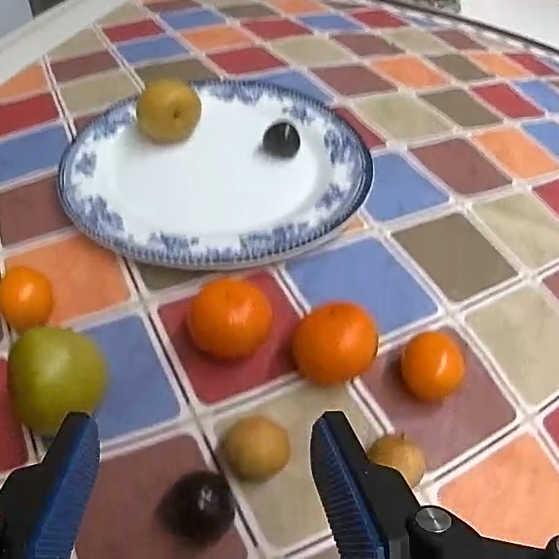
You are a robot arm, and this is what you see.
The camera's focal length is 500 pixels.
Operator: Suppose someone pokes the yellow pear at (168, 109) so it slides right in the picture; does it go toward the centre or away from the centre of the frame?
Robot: toward the centre
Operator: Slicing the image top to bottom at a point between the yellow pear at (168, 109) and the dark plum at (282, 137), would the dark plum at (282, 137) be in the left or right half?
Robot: right
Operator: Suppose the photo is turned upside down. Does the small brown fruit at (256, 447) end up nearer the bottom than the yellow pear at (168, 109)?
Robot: no
